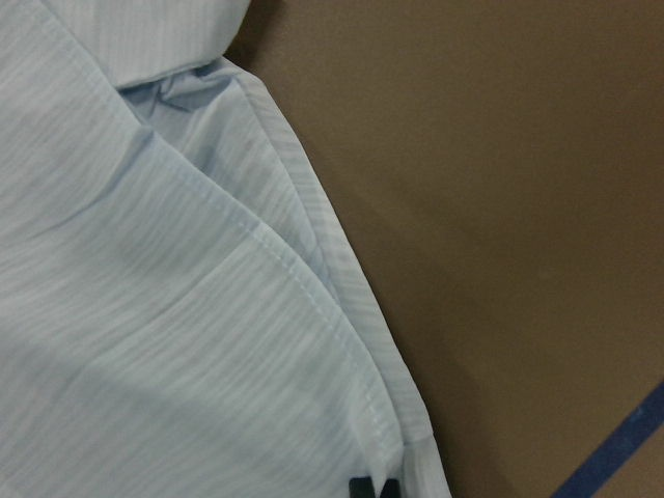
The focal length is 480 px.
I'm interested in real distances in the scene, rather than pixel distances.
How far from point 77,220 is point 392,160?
132mm

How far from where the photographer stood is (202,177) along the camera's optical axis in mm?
191

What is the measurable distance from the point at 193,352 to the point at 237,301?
0.026 metres

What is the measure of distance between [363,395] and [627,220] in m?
0.114

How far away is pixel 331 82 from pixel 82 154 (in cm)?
10.7

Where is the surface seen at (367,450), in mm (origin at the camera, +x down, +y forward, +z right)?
(69, 164, 12)

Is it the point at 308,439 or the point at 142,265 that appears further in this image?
the point at 142,265

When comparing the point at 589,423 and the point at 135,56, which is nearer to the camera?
the point at 589,423

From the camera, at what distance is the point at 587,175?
0.575ft

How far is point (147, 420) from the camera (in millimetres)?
183

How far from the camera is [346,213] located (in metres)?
0.186

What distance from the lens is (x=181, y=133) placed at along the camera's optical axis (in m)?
0.194

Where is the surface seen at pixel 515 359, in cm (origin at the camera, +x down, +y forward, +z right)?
(4.1, 17.6, 6.7)

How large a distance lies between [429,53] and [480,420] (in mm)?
140

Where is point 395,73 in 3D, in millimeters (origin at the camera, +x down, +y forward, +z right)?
(-67, 185, 24)

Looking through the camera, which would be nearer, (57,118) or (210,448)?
(210,448)

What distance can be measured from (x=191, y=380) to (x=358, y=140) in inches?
4.38

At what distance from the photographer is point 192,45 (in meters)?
0.190

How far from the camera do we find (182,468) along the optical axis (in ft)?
0.596

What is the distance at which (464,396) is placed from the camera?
178mm

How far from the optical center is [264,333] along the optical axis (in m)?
0.178
